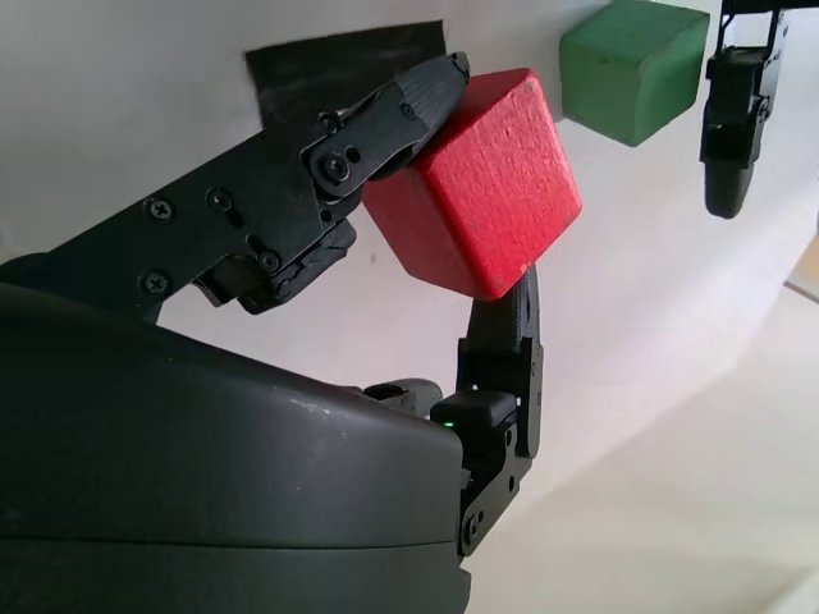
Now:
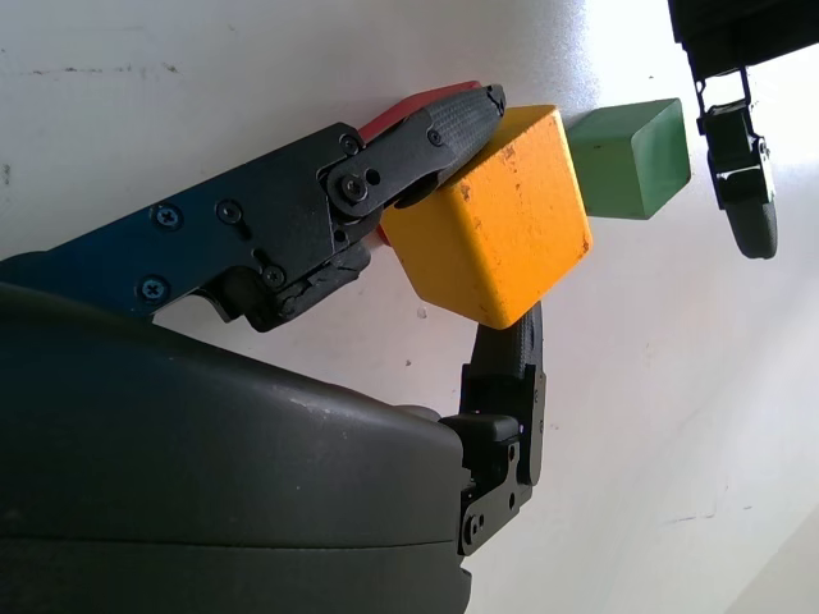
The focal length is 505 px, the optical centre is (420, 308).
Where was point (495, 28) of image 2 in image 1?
out of view
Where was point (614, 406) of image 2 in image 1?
[566, 295]
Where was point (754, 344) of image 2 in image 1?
[716, 245]
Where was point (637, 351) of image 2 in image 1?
[600, 249]
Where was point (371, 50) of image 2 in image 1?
out of view
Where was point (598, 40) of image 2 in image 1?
out of view
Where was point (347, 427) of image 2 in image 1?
on the gripper
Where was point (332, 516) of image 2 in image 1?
on the gripper
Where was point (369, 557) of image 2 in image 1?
on the gripper
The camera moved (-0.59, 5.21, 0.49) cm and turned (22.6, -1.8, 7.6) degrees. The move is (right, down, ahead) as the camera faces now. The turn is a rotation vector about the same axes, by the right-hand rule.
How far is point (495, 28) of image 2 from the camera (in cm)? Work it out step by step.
Match in image 1: out of view, so can't triangulate
Estimated depth ≈ 23.7 cm
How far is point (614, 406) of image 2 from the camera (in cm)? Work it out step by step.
Match in image 1: (566, 295)
Lens distortion: small
Without the rotation = (566, 295) rotated by (-22.6, 1.8, -7.6) degrees = (604, 481)
Disparity in y = 481 - 406 = 75 px
Pixels from centre = 481 - 308 = 173 px
Depth = (focal length · move down - pixels from centre · move ahead) / disparity = (505 · 5.21 - 173 · 0.49) / 75 = (2631.05 - 84.77) / 75 = 2546.28 / 75 = 34.0 cm
